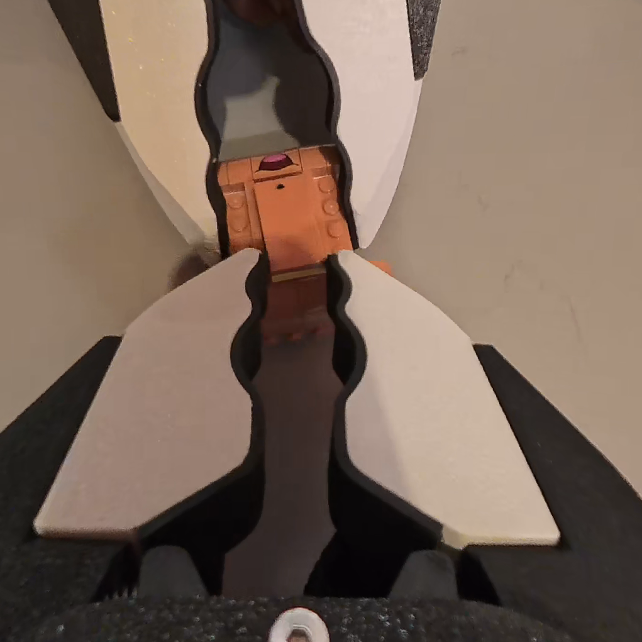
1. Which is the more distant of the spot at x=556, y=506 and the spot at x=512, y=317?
The spot at x=512, y=317
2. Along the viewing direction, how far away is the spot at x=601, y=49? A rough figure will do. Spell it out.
Twenty-one centimetres
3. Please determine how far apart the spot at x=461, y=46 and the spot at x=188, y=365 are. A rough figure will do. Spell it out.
Nineteen centimetres
